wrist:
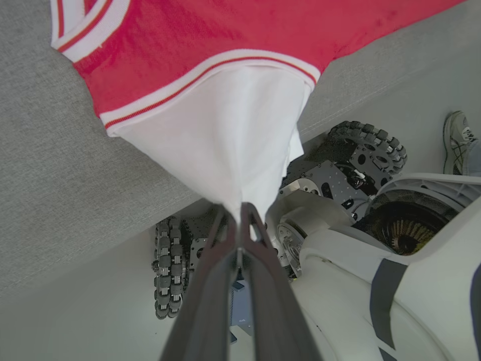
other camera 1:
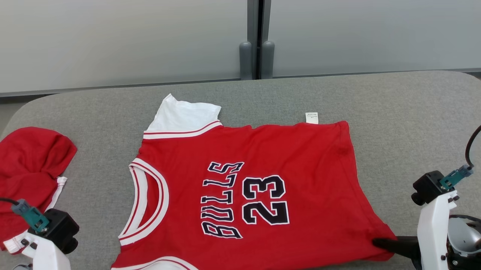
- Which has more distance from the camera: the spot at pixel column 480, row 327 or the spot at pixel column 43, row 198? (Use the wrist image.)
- The spot at pixel column 43, row 198.
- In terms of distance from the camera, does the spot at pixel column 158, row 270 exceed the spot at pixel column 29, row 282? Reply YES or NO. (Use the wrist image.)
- YES.
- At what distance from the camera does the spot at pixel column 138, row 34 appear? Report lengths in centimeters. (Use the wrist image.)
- ~18.4 cm.
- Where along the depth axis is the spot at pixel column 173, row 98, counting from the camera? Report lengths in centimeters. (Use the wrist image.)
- ~18.5 cm.
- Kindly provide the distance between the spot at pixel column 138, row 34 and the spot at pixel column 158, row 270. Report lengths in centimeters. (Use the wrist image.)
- ~35.1 cm.
